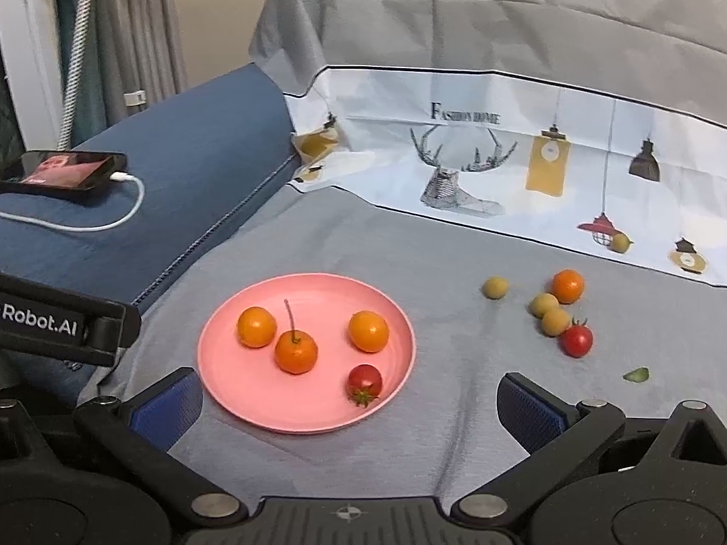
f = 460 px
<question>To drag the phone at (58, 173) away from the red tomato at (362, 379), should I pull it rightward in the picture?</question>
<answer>no</answer>
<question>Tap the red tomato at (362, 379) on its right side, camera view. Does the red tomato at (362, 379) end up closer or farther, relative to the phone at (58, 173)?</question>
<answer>closer</answer>
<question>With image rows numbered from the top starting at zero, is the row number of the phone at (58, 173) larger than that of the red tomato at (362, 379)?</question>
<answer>no</answer>
